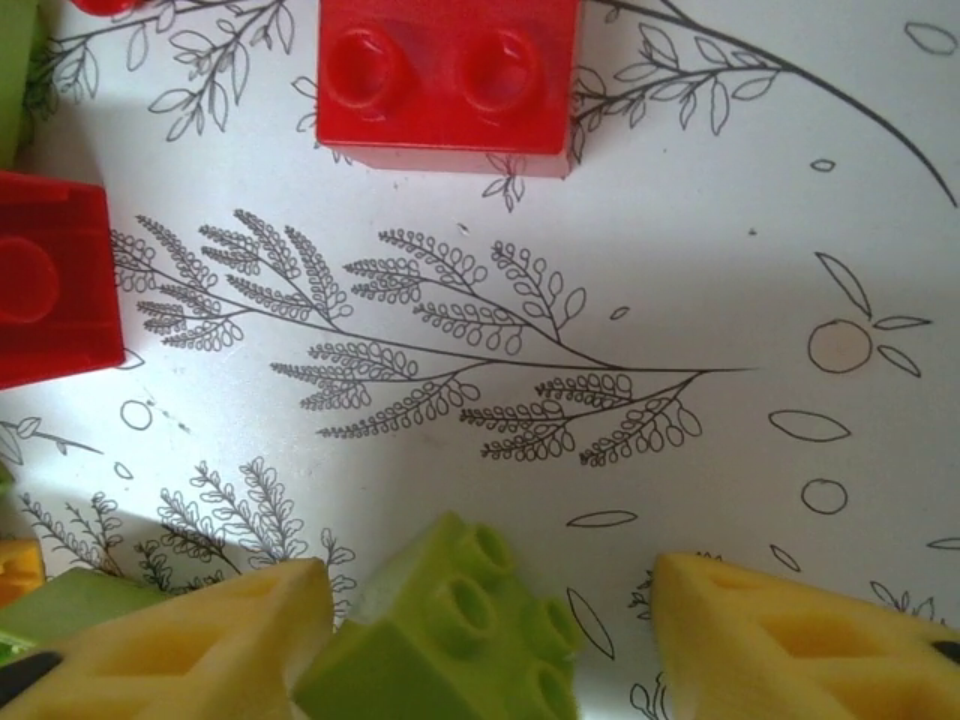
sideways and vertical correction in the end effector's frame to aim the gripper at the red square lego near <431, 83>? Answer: The gripper should go 0.7 cm to the left and 7.2 cm up.
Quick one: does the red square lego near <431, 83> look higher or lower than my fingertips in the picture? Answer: The red square lego near <431, 83> is higher in the picture.
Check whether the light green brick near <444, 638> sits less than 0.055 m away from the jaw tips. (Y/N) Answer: Y.
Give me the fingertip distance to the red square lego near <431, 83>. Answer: 7.3 cm, roughly.
